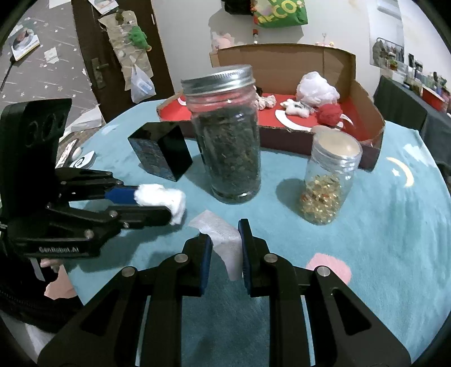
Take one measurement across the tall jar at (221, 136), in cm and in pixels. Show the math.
Actual size: about 5.3 cm
Edges: (197, 143), (258, 128)
Size in pixels = sqrt((258 - 197)^2 + (143 - 128)^2) = 63 px
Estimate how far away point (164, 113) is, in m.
0.296
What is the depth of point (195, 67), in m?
1.307
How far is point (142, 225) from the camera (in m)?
0.121
